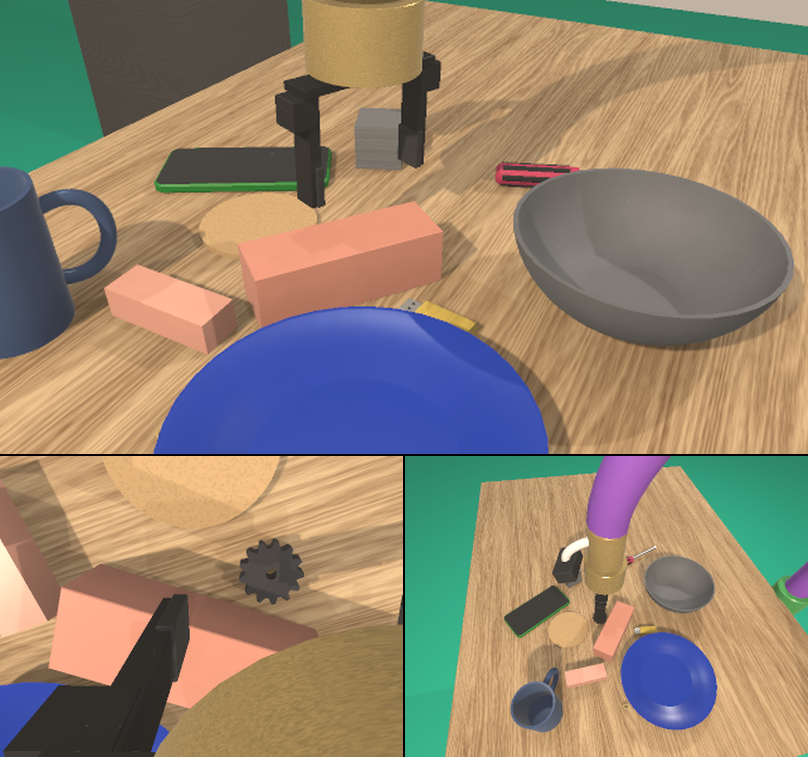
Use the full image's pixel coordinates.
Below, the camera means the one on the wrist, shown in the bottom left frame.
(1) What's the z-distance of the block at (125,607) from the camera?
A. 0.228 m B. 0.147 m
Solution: B
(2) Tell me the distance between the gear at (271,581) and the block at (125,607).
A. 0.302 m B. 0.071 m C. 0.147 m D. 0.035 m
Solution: B
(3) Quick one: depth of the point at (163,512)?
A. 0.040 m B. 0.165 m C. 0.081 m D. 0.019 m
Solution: B
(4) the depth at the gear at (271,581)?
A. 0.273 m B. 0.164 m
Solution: B
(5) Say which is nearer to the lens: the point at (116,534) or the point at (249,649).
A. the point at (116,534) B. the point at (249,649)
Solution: B
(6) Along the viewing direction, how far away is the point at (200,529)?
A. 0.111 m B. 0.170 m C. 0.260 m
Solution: B
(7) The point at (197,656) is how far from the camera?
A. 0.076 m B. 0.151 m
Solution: B
